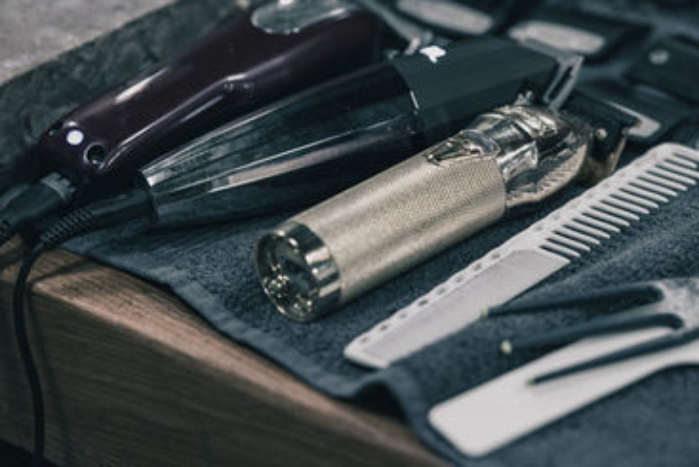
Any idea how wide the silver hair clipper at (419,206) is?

The true width of the silver hair clipper at (419,206) is 3.7 cm.

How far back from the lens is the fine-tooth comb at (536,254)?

The fine-tooth comb at (536,254) is at a depth of 70.9 cm.

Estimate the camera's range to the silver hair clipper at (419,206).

From the lens, the silver hair clipper at (419,206) is about 69.4 cm away.

